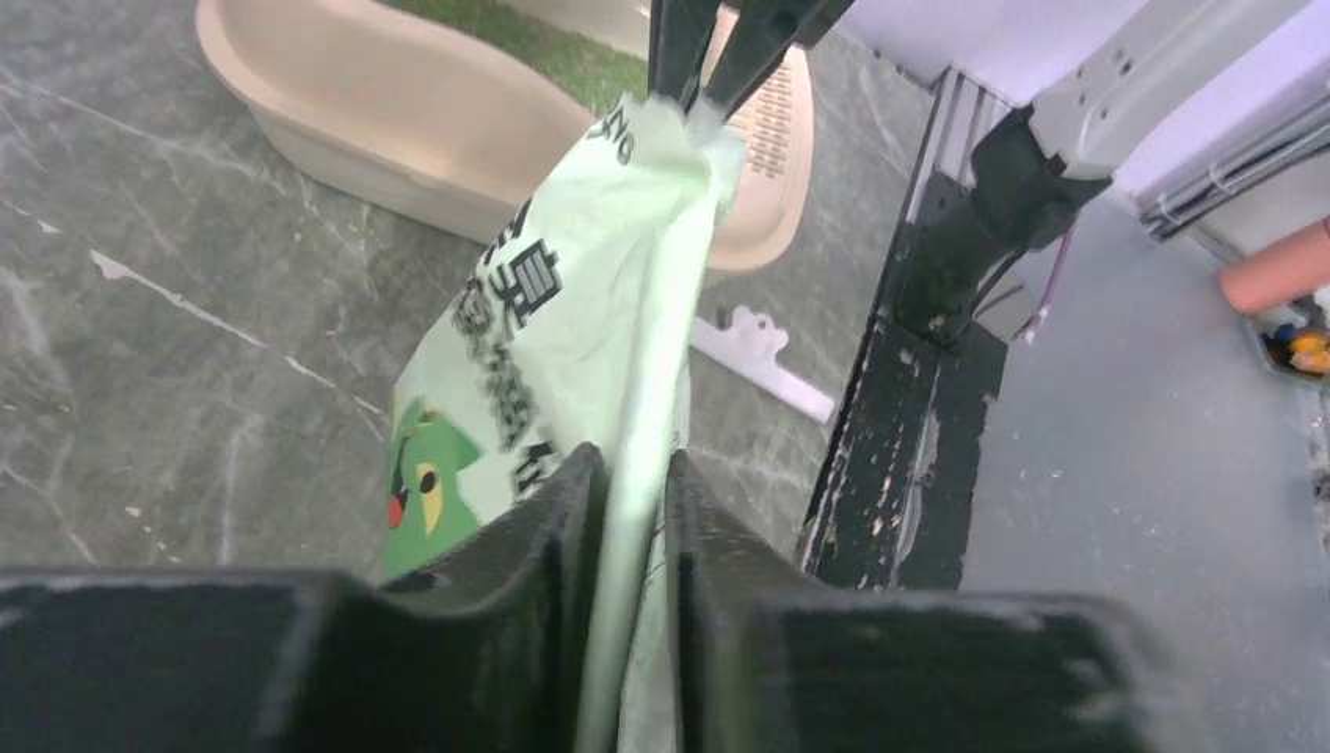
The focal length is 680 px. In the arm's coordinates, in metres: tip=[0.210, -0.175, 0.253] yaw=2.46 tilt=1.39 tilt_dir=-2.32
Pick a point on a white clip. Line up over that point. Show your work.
White clip: pixel (741, 345)
Spot straight below the gripper: (635, 460)
Error right in the image ≈ 0.141 m
Error up in the image ≈ 0.189 m
Image right, in the arm's axes = (cos(yaw), sin(yaw)) = (cos(2.46), sin(2.46)) = (-0.777, 0.630)
Image up, in the arm's axes = (-sin(yaw), cos(yaw)) = (-0.630, -0.777)
Move = error right · image right + error up · image up = 0.141 · (-0.777, 0.630) + 0.189 · (-0.630, -0.777) = (-0.229, -0.058) m
Goal = tip + move = (0.210, -0.175) + (-0.229, -0.058) = (-0.019, -0.233) m
Length of the move = √((-0.229)² + (-0.058)²) = 0.236 m
Lined up before moving (within 0.02 m)? 0.236 ≥ 0.02, so no
